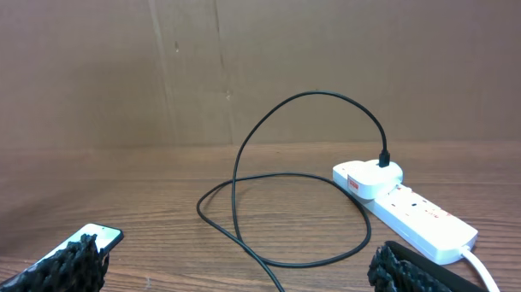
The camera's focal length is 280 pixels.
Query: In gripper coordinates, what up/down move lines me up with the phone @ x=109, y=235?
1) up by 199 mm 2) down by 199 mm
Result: 2) down by 199 mm
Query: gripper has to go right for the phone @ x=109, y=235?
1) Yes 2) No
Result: 2) No
